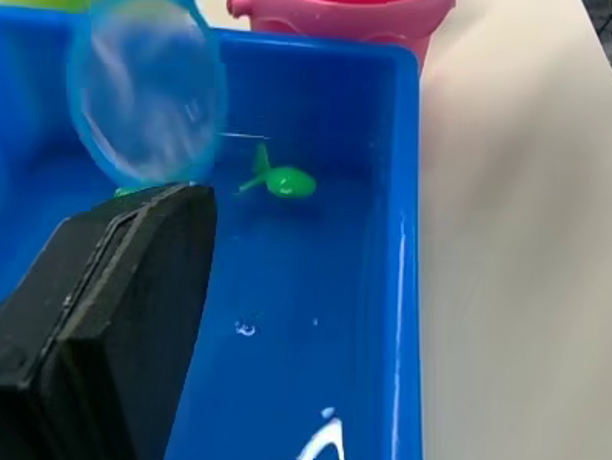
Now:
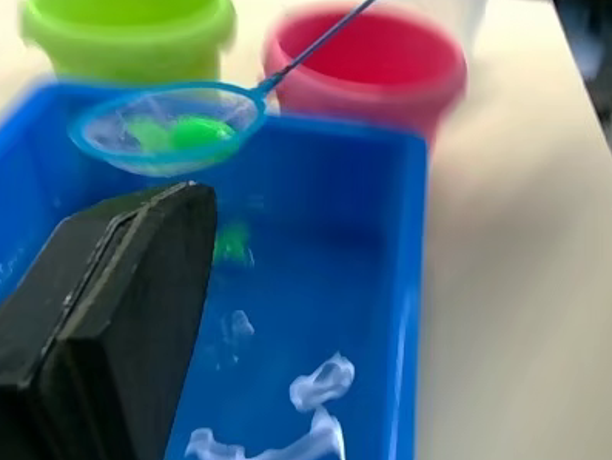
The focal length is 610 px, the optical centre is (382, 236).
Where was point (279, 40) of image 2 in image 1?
out of view
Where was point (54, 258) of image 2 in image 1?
on the gripper
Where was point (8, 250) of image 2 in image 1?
out of view
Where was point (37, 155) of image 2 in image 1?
out of view
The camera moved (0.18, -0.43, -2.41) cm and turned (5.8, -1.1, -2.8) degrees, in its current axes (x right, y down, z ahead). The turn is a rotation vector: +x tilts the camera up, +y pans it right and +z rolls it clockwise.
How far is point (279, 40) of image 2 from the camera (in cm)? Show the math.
Same point in image 1: out of view, so can't triangulate
Depth ≈ 36.0 cm
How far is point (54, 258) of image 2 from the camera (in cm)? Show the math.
Same point in image 1: it moves with the camera, so can't triangulate
Depth ≈ 6.5 cm
